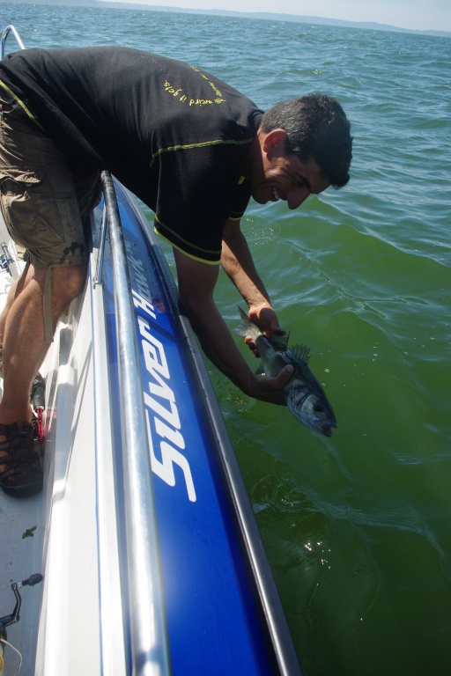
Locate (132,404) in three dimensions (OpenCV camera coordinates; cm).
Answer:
(-26, 19, 133)

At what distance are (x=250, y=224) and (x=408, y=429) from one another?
13.7ft

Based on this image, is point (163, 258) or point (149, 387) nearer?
point (149, 387)

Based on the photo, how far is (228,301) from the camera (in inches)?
202

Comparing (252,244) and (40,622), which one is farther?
(252,244)

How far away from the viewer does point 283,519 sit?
9.77 feet

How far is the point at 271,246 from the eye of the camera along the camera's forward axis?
6.37m

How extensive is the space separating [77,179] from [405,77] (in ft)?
61.3

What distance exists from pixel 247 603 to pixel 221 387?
7.86 feet

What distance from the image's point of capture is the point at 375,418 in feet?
12.3

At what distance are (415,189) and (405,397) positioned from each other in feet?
17.7

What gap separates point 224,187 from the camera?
215 centimetres

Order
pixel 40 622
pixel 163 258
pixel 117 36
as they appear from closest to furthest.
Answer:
1. pixel 40 622
2. pixel 163 258
3. pixel 117 36

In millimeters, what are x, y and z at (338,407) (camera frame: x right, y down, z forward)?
(917, 560, 3820)

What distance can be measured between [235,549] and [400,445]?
2215mm

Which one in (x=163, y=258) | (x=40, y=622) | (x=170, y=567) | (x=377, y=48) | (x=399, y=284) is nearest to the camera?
(x=170, y=567)

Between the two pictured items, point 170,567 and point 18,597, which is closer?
point 170,567

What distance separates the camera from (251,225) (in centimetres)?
687

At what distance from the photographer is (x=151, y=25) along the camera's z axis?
1341 inches

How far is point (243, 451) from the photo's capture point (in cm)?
342

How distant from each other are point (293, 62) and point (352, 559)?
20.3 meters

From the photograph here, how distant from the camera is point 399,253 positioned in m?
6.05

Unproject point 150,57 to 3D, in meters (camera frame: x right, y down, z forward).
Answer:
(-0.36, -1.36, 2.28)
